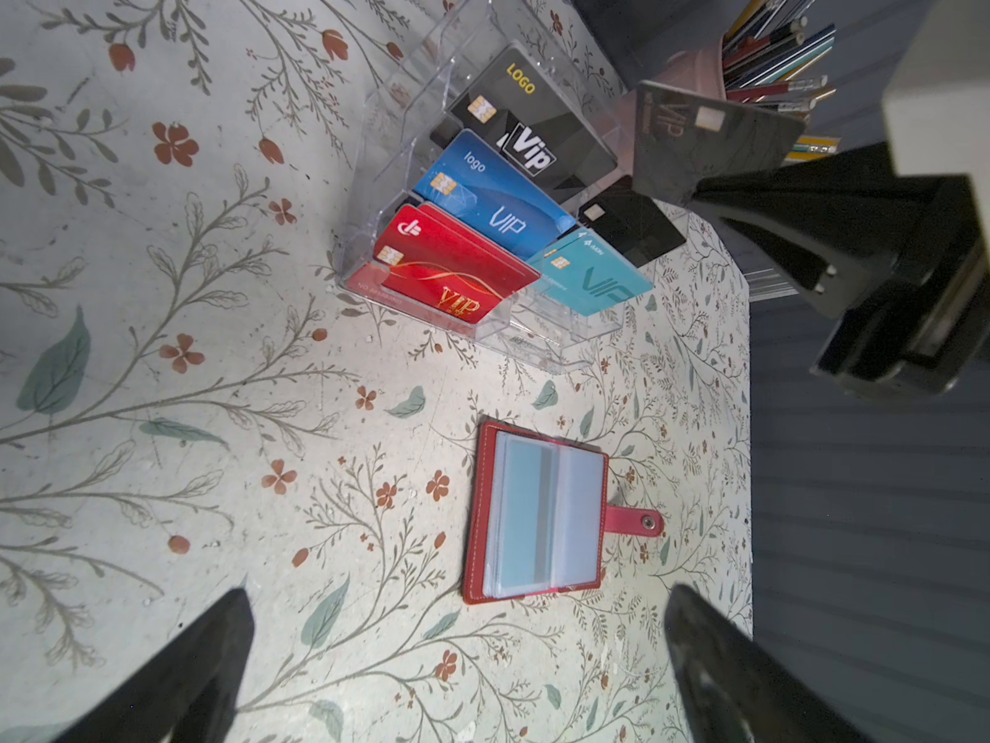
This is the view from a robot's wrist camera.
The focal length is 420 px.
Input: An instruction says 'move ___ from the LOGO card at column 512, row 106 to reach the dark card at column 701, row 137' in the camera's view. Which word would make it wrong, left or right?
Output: Left
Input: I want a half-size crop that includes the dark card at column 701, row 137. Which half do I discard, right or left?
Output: Left
